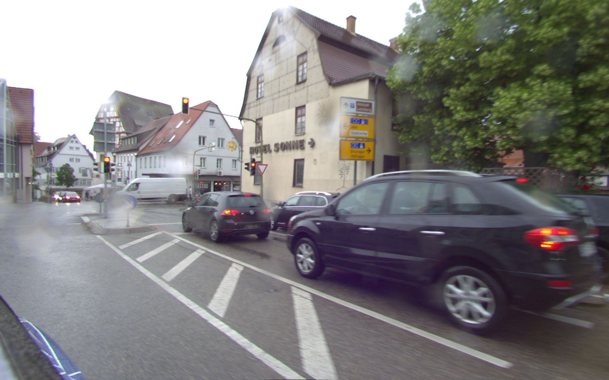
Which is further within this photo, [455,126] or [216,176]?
[216,176]

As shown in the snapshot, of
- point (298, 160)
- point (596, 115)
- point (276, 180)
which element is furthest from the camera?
point (276, 180)

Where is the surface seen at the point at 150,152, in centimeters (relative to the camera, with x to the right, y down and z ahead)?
(-1940, -463, 4116)

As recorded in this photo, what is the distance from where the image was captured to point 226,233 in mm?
8710

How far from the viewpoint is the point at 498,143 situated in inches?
435

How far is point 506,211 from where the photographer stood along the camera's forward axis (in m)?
3.05

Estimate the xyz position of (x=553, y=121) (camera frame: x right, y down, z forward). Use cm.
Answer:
(730, -189, 910)

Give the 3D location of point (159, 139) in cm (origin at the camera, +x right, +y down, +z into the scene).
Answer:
(-1808, -625, 4078)

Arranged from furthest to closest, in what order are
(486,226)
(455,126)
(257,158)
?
(257,158), (455,126), (486,226)

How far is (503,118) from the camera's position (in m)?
9.67

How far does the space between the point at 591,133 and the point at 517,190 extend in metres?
7.41

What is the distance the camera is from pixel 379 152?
638 inches

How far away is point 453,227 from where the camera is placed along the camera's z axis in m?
3.35

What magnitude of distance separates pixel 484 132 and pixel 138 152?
4690cm

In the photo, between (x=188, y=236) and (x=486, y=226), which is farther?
(x=188, y=236)

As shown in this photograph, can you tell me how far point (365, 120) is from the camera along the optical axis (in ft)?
45.6

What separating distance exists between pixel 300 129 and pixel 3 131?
99.2ft

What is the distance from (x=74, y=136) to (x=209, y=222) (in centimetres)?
8704

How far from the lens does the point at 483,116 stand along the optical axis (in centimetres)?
1043

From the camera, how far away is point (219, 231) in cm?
905

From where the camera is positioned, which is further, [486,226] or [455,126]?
[455,126]

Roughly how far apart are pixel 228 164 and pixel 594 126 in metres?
37.8

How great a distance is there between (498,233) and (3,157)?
4055 cm
